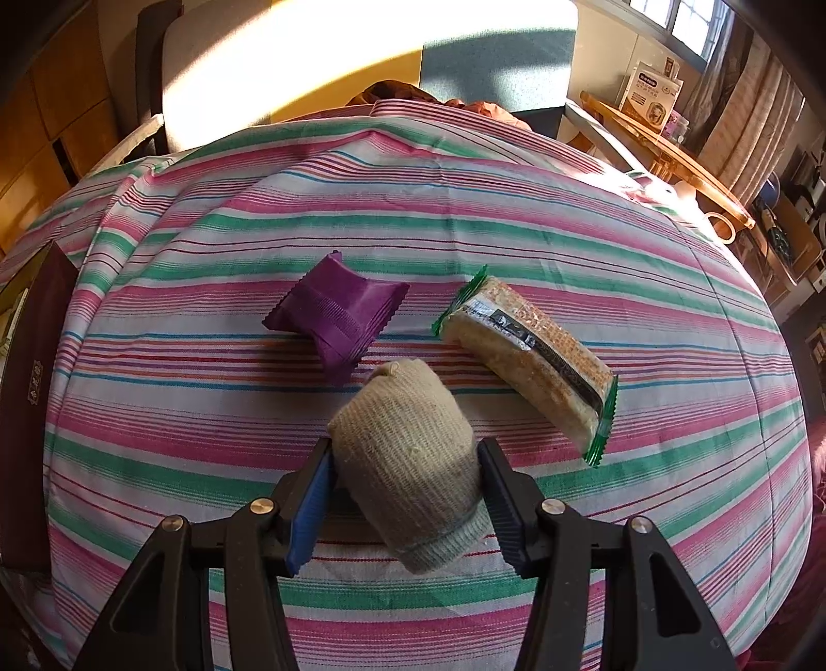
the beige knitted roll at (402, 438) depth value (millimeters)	105
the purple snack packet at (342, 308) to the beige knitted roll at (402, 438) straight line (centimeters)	6.3
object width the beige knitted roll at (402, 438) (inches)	2.0
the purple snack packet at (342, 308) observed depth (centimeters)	13.4
